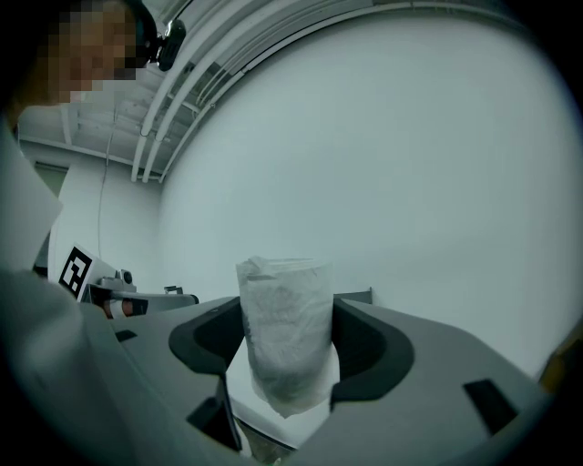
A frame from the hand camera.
camera range to the roll at <284, 321> - 2.6 inches
pixel <181, 277> vs pixel <391, 197> depth delta - 22.3 inches
farthest of pixel <347, 277> and pixel <188, 257> - pixel <188, 257>
